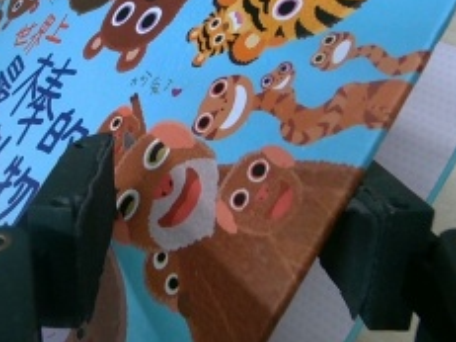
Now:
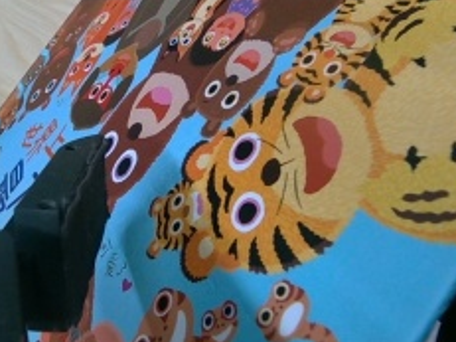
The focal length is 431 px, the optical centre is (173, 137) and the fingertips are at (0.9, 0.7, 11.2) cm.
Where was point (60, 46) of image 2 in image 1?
out of view
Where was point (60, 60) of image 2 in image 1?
out of view
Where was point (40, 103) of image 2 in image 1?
[26, 9]
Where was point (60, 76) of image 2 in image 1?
out of view
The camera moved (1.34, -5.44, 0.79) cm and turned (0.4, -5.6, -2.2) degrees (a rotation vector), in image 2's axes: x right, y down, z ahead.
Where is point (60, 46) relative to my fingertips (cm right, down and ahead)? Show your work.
Match in image 1: out of view, so can't triangulate
Estimated depth ≈ 25.3 cm
Right of the camera = (x - centre x) × depth / focal length = (60 - 173) × 25.3 / 431 = -6.6 cm
Down from the camera = (y - centre y) × depth / focal length = (46 - 137) × 25.3 / 431 = -5.3 cm
From the fingertips = (right, down, depth) - fingertips = (-6.6, -5.3, 25.3) - (0.9, 0.7, 11.2) = (-7.5, -6.0, 14.1) cm
Between the fingers? no
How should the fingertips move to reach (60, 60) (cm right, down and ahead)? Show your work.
Match in image 1: out of view, so can't triangulate
Estimated depth ≈ 24.1 cm
Right of the camera = (x - centre x) × depth / focal length = (60 - 173) × 24.1 / 431 = -6.3 cm
Down from the camera = (y - centre y) × depth / focal length = (60 - 137) × 24.1 / 431 = -4.3 cm
From the fingertips = (right, down, depth) - fingertips = (-6.3, -4.3, 24.1) - (0.9, 0.7, 11.2) = (-7.2, -5.0, 12.9) cm
Between the fingers? no
